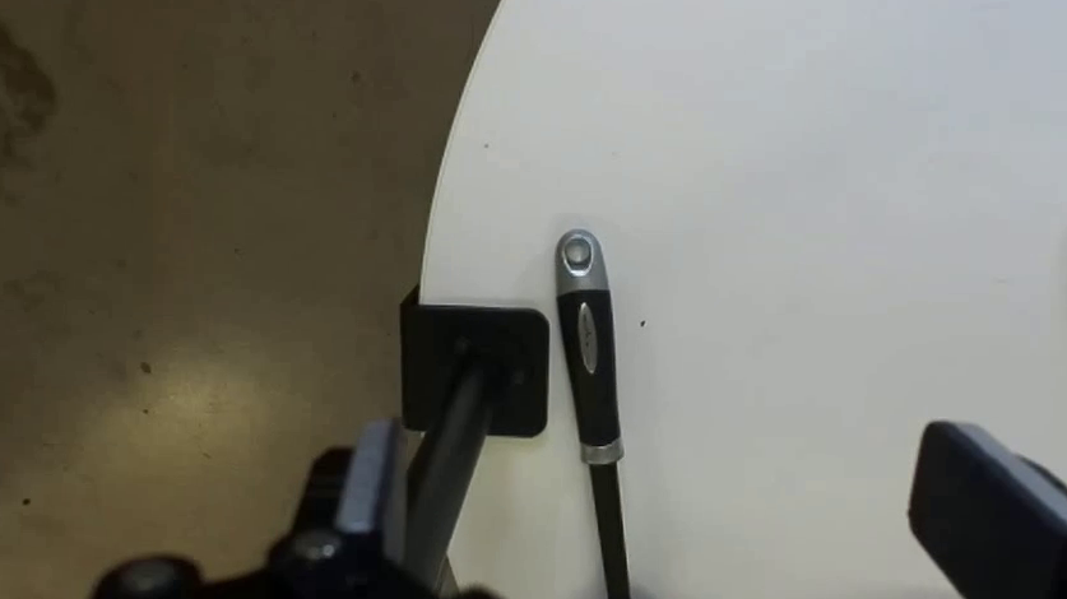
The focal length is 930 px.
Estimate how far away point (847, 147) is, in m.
0.487
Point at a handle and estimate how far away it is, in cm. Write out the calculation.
Location: (578, 258)
Opposite edges: (576, 229), (602, 464)
Apparent size = sqrt((602 - 576)^2 + (464 - 229)^2) = 236 px
Actual size ≈ 13.2 cm
Distance from the camera = focal length * actual size / apparent size = 930 * 13.2 / 236 = 52.0 cm
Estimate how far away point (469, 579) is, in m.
0.581
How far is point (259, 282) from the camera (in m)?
1.338
